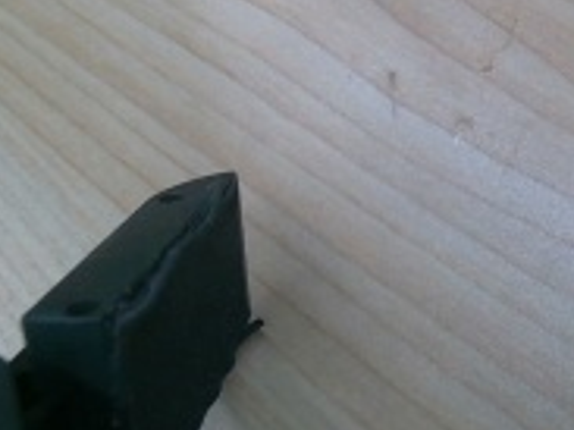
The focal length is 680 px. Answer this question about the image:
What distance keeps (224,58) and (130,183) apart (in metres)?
0.03

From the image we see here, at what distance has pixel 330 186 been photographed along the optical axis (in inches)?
4.57

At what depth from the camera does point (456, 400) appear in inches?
3.85

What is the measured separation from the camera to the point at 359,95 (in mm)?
122

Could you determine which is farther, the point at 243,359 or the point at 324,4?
the point at 324,4

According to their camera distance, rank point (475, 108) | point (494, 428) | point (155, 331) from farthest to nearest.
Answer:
point (475, 108), point (494, 428), point (155, 331)

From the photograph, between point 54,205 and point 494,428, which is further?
point 54,205

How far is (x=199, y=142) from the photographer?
125 millimetres

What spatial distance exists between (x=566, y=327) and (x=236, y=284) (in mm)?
49

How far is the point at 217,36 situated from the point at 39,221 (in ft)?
0.15

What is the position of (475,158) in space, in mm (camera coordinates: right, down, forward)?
(32, -9, 113)

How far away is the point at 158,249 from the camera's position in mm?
74

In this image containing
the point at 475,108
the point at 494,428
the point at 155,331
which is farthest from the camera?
the point at 475,108

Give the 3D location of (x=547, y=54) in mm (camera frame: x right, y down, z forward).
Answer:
(48, -30, 118)

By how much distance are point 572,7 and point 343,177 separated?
0.06 m

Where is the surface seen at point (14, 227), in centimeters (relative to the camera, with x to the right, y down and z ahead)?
(-4.4, 0.2, 12.5)

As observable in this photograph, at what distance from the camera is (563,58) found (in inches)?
4.62

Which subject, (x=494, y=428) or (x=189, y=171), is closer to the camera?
(x=494, y=428)

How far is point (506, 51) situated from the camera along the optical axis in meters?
0.12

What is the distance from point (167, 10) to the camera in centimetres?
13.9

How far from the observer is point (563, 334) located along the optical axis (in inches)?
3.85

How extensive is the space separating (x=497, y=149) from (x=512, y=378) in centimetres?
3.8

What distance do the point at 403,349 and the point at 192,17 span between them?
0.252 feet
